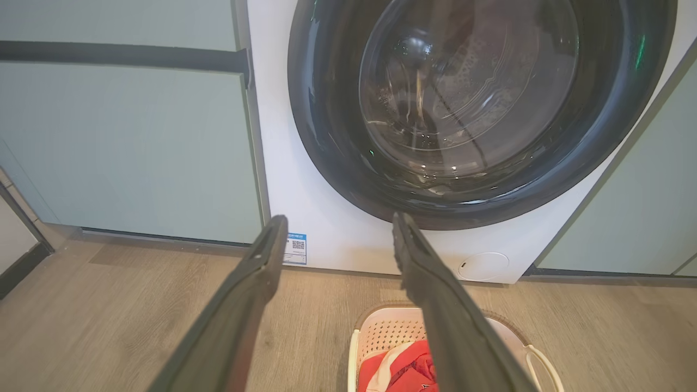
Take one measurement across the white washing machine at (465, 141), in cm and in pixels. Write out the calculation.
Physical span ≈ 54.7 cm
Endpoints: (262, 141), (622, 141)
Apparent span = 622 - 262 = 360 px
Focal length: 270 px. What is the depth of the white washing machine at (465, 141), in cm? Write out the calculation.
Depth = focal length · physical span / apparent span = 270 · 54.7 / 360 = 41.0 cm
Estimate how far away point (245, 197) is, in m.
0.537
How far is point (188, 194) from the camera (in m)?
0.539
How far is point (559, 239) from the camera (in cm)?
58.0
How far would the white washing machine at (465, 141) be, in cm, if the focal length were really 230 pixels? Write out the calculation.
Depth = focal length · physical span / apparent span = 230 · 54.7 / 360 = 34.9 cm
